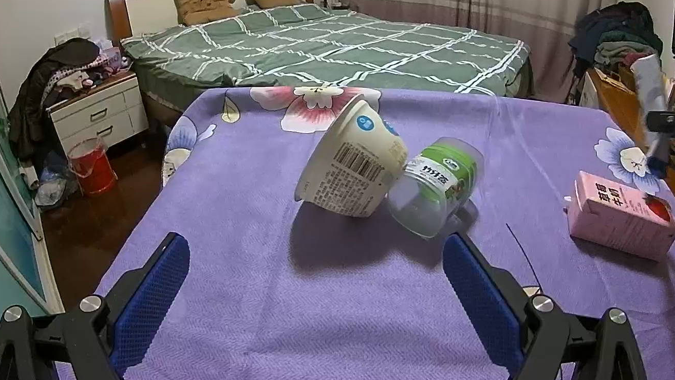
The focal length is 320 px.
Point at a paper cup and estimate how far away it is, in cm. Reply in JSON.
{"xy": [359, 158], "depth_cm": 19.7}
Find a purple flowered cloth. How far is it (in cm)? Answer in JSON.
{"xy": [316, 344], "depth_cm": 15.0}
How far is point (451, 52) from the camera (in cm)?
136.2
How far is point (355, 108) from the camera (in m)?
0.208
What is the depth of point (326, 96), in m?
0.400
